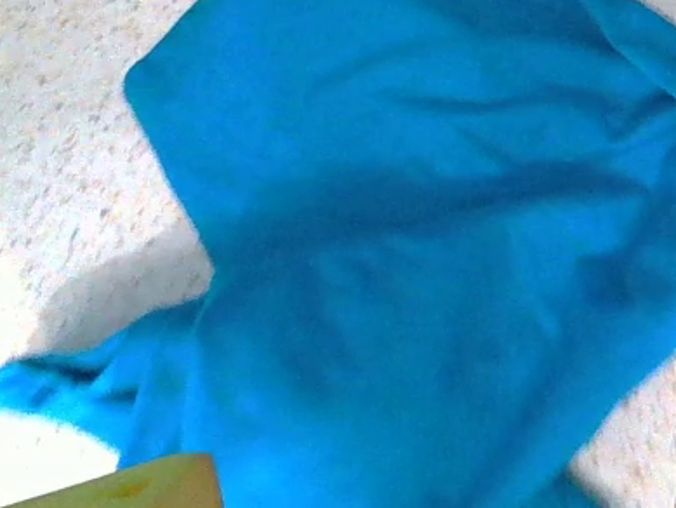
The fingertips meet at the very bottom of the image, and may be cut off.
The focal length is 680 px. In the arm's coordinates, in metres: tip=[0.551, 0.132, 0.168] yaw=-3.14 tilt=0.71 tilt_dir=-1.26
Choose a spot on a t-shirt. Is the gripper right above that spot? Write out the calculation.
T-shirt: at (452, 211)
Where the gripper would land: (546, 427)
Gap right in the image ≈ -0.030 m
Gap up in the image ≈ 0.073 m
Image right, in the arm's axes = (cos(yaw), sin(yaw)) = (cos(-3.14), sin(-3.14)) = (-1.000, -0.002)
Image up, in the arm's axes = (-sin(yaw), cos(yaw)) = (0.002, -1.000)
Move = gap right × image right + gap up × image up = -0.030 × (-1.000, -0.002) + 0.073 × (0.002, -1.000) = (0.030, -0.073) m
Goal = tip + move = (0.551, 0.132) + (0.030, -0.073) = (0.581, 0.059) m
Length of the move = √(0.030² + (-0.073)²) = 0.079 m
Lined up (within 0.02 m)? 0.079 ≥ 0.02, so no
